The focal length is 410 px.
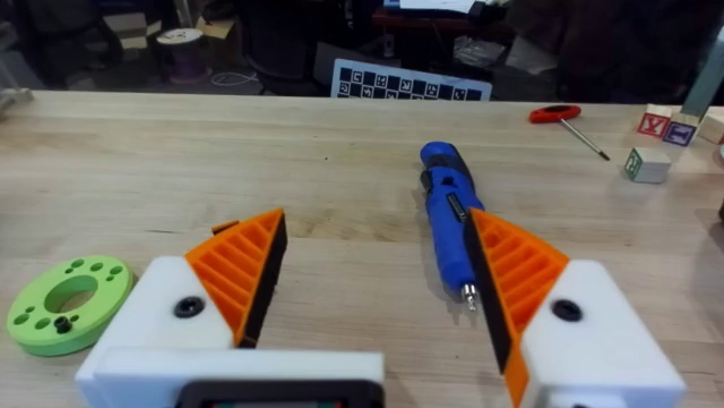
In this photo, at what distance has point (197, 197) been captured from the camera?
46.2 centimetres

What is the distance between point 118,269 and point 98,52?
1.832 m

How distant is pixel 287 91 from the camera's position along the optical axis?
1.739 meters

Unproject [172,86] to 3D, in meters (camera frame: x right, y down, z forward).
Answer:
(-1.307, -0.751, 2.778)

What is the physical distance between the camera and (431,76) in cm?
147.8

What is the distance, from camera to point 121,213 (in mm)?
443

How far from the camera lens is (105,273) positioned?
35.2 cm

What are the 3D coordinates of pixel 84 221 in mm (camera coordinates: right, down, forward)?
(-297, 24, 433)

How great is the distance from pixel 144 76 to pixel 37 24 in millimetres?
1396

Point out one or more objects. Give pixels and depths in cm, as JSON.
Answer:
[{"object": "blue screwdriver", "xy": [447, 215], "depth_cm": 37.3}, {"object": "lime-green disc", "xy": [68, 304], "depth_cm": 34.9}]

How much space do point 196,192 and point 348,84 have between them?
1.248m

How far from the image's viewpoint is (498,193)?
46.4 cm

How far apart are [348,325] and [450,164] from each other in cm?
20.4

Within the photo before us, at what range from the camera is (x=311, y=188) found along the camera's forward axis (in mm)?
473

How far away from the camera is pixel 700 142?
0.537 m

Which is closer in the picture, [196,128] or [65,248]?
[65,248]

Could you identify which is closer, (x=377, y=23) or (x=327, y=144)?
(x=327, y=144)
